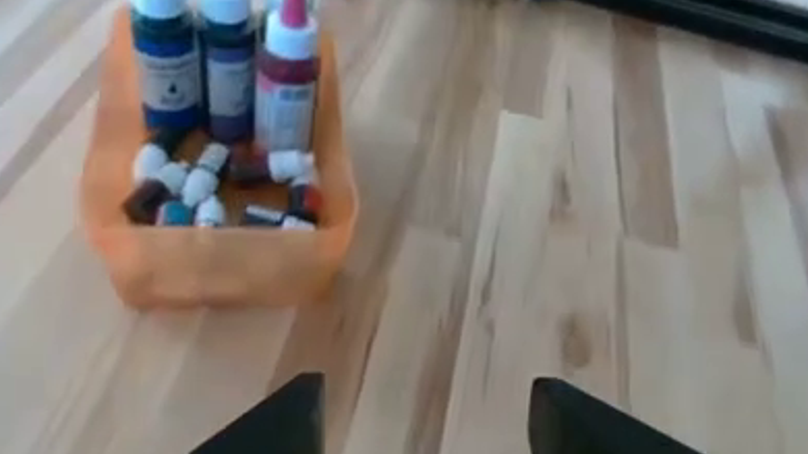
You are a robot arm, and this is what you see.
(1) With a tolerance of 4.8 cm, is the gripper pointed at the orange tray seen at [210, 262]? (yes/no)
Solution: no
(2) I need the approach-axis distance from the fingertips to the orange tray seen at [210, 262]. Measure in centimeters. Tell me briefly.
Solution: Still 20.4 cm.
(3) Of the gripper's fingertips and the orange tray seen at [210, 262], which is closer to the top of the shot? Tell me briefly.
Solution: The orange tray seen at [210, 262] is nearer the top of the shot than the gripper's fingertips.
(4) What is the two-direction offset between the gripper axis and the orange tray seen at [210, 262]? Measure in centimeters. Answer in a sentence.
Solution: You'd move 9.0 cm left and 3.7 cm down.
